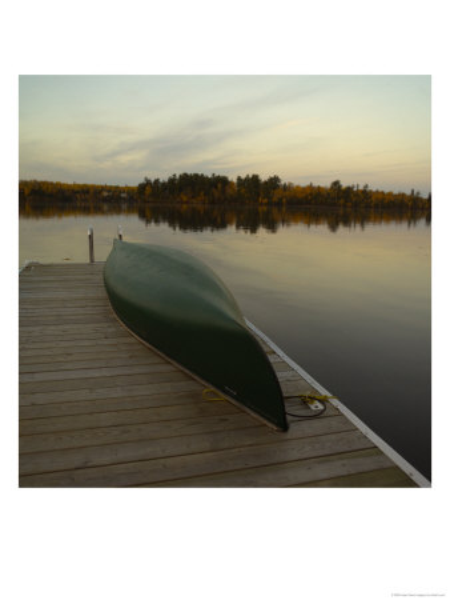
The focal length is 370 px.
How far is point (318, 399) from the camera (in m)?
3.012
